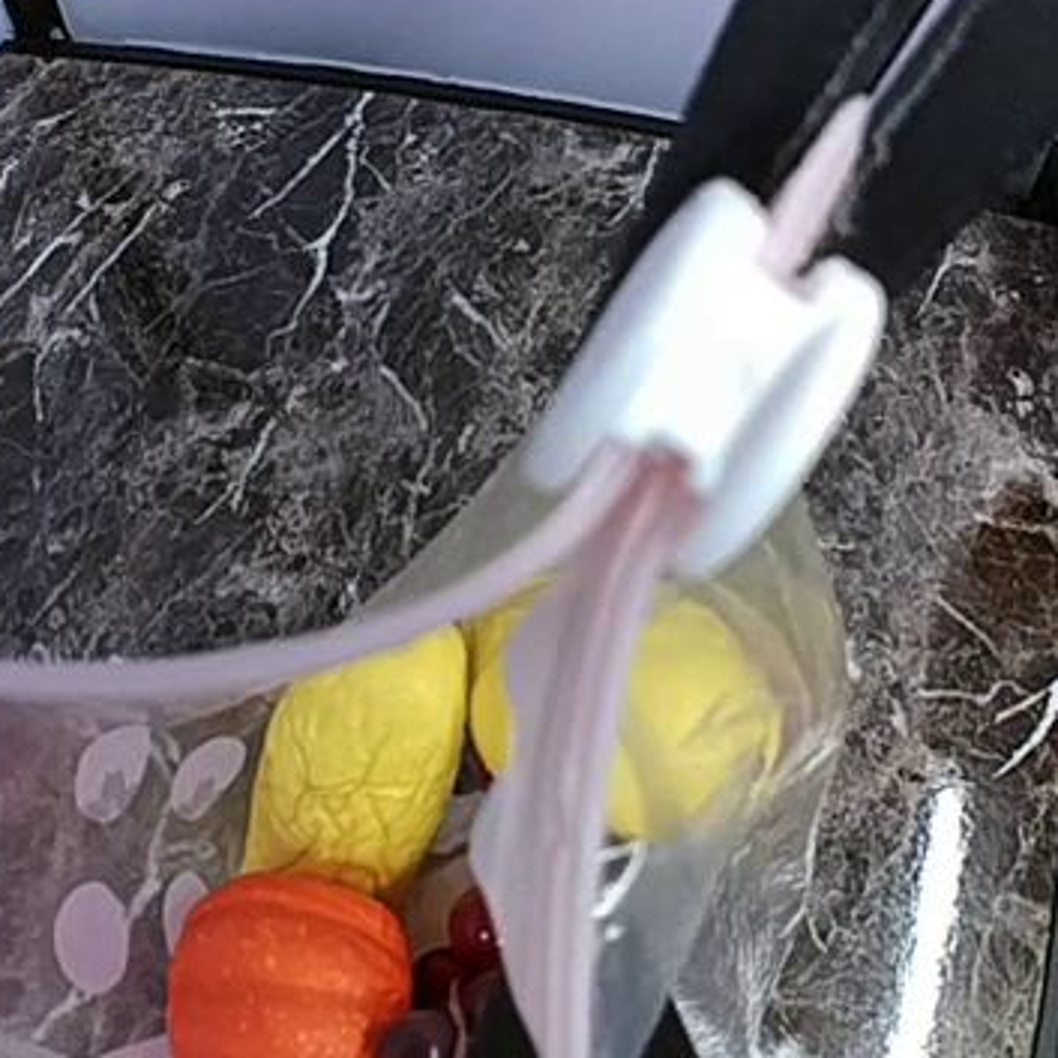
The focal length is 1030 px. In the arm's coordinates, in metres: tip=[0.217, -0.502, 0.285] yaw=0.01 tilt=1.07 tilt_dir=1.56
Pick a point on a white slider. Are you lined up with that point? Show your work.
White slider: at (708, 364)
Spot straight below the gripper: (562, 1026)
Gap right in the picture ≈ 0.004 m
Gap up in the picture ≈ 0.013 m
Picture right, in the arm's axes = (cos(yaw), sin(yaw)) = (cos(0.01), sin(0.01)) = (1.000, 0.010)
Picture up, in the arm's axes = (-sin(yaw), cos(yaw)) = (-0.010, 1.000)
Move = gap right × picture right + gap up × picture up = 0.004 × (1.000, 0.010) + 0.013 × (-0.010, 1.000) = (0.004, 0.013) m
New position = tip + move = (0.217, -0.502) + (0.004, 0.013) = (0.221, -0.489) m
Length of the move = √(0.004² + 0.013²) = 0.014 m
Lined up (within 0.02 m)? 0.014 < 0.02, so yes
